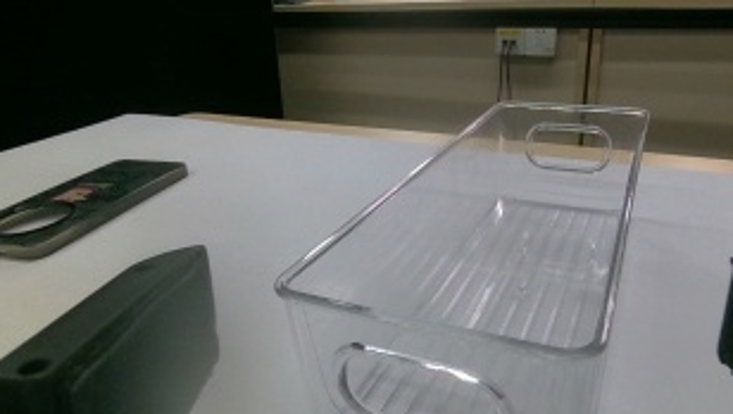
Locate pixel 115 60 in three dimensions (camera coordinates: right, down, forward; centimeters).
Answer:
(-70.3, -41.2, 155.6)

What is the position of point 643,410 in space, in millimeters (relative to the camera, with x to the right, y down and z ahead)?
(111, 81, 193)

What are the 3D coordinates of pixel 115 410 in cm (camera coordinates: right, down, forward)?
(-3.0, 2.4, 6.4)

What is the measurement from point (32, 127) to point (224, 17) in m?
0.555

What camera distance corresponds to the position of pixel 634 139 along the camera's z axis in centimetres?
31.7

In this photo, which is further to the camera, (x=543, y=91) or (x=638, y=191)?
(x=543, y=91)

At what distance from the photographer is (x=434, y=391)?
20.4cm

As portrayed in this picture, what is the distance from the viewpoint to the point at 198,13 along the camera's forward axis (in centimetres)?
154.0

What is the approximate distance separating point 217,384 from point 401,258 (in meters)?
0.099

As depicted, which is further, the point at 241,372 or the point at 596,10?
the point at 596,10

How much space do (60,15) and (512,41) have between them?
118.6cm

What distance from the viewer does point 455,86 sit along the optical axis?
1.629 meters

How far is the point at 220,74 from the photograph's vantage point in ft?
5.226

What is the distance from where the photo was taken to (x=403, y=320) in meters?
0.144

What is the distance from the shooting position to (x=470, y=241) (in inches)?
12.85

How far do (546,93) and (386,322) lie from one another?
150.7 centimetres

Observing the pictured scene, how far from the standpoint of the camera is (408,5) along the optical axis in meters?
1.517

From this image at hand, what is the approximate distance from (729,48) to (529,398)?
1.491 metres

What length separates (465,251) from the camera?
315 millimetres

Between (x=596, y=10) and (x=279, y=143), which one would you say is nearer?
(x=279, y=143)

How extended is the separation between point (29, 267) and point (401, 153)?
303 millimetres

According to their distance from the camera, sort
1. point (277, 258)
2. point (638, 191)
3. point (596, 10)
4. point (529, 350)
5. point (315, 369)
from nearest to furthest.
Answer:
point (529, 350), point (315, 369), point (277, 258), point (638, 191), point (596, 10)

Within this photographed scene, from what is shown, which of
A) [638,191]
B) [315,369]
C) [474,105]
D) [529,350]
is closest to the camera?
[529,350]
